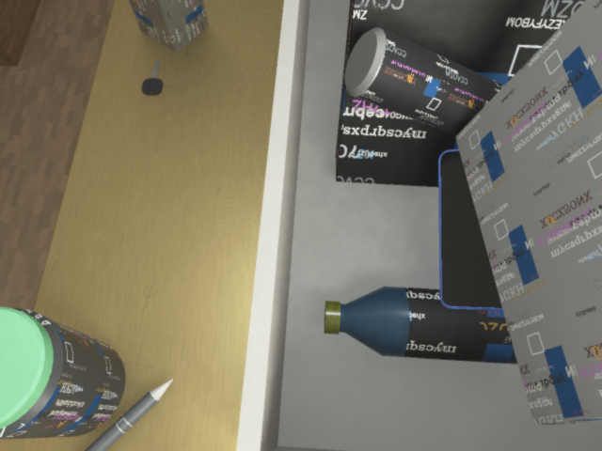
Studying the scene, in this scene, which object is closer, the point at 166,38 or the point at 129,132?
the point at 129,132

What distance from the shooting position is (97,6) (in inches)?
58.51

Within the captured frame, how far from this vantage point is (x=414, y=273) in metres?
0.47

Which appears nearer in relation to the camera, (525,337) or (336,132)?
(525,337)

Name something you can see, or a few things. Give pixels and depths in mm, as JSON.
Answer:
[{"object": "bottle", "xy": [421, 326], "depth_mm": 384}, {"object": "key", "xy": [152, 83], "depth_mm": 569}]

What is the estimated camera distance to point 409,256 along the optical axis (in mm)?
476

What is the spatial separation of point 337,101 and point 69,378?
41.4 cm

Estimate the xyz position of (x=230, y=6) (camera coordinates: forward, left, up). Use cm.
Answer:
(63.0, 9.8, 30.7)

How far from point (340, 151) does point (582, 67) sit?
0.23 m

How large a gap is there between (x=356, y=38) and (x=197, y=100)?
0.813 ft

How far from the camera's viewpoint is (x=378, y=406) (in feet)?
1.36

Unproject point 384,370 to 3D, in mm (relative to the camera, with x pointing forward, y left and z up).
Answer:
(428, -79, -138)

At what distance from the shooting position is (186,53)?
0.59 m

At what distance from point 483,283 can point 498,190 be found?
94 millimetres

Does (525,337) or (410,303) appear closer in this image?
(525,337)

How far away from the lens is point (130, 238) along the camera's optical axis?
1.591ft

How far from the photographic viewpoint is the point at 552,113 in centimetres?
27.8

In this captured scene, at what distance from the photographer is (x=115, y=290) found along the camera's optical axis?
0.46 meters
